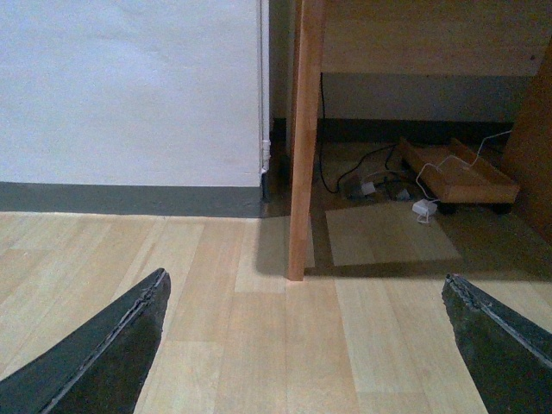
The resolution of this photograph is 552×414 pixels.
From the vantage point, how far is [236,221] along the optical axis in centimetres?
102.2

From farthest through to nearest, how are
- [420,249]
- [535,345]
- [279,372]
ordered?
[420,249]
[279,372]
[535,345]

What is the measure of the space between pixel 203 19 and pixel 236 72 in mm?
143

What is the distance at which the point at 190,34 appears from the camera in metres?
0.84

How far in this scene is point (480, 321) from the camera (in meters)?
0.08

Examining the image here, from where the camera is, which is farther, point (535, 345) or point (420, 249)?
point (420, 249)

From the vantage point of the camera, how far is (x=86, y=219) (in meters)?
1.02

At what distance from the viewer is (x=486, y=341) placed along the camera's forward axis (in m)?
0.08

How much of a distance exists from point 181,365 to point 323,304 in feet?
1.05

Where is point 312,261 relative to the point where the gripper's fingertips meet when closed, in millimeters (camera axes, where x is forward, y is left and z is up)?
(779, -86, -106)

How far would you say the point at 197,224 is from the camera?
39.69 inches

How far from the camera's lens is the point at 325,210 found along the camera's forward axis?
1.08 metres

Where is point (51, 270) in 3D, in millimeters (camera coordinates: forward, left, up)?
(839, 552, -144)

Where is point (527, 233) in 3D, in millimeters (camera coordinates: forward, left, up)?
(995, -735, -63)

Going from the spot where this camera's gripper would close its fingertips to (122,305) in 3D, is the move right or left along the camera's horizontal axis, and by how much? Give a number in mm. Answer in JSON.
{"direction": "left", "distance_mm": 45}

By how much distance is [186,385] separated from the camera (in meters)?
0.59

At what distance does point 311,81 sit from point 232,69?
0.38 m

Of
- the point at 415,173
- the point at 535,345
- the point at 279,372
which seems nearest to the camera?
the point at 535,345

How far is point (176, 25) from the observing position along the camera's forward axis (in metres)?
0.82

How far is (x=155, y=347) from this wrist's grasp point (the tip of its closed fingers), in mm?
45

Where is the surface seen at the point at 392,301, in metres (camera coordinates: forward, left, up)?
(0.769, -0.261, -0.201)

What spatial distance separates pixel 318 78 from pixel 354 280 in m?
0.47

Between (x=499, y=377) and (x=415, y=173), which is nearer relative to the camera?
(x=499, y=377)

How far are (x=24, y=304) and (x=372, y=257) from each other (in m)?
0.82

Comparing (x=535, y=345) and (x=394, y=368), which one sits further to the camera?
(x=394, y=368)

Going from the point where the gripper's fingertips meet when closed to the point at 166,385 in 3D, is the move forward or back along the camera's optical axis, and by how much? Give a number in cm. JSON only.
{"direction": "forward", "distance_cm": 49.3}

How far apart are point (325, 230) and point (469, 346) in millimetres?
910
